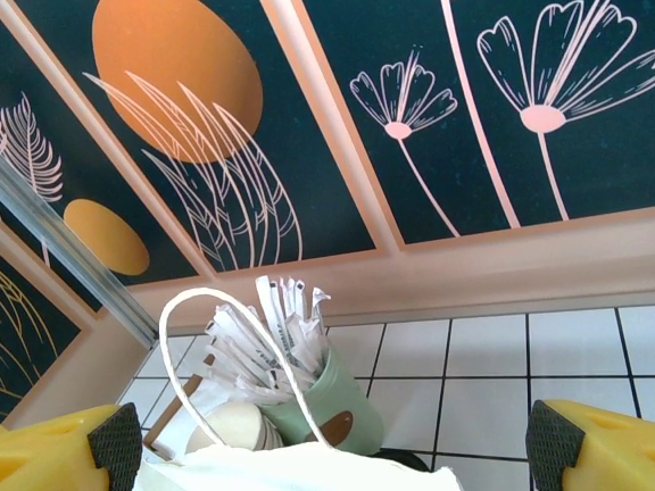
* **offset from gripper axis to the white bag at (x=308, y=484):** 1.0 cm to the left, then 15.2 cm down.
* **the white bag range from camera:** 25.2 cm.
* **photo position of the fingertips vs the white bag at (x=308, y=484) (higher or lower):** Higher.
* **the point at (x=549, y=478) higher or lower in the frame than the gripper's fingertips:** Lower.
